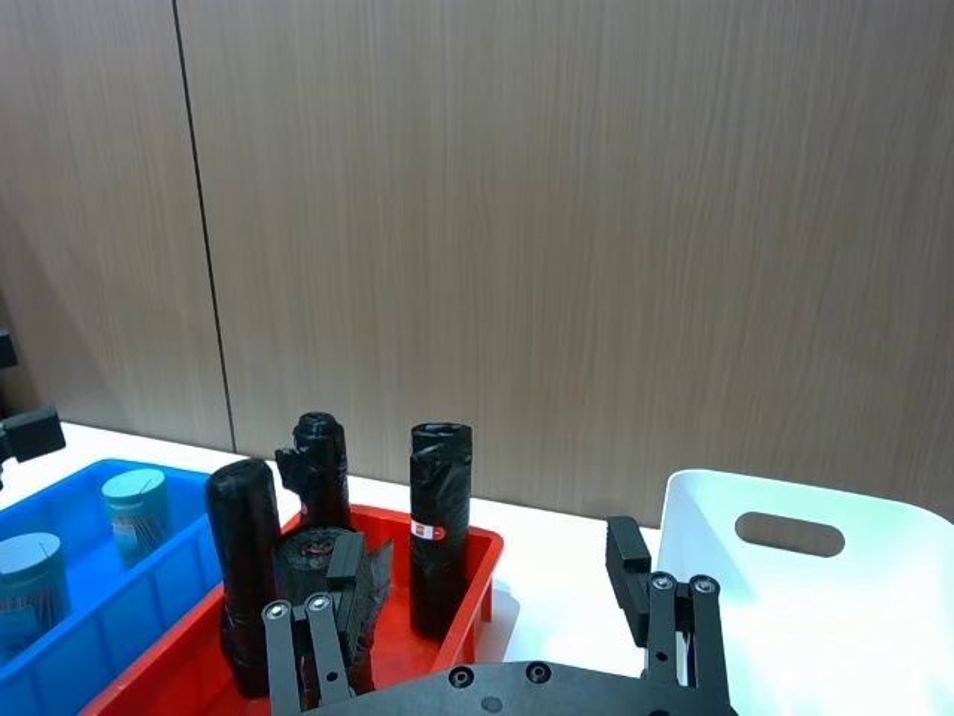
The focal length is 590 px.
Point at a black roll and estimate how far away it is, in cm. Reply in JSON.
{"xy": [441, 446], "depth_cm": 41.8}
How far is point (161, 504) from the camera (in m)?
0.514
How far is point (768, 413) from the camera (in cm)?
53.3
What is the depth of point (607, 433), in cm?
58.8
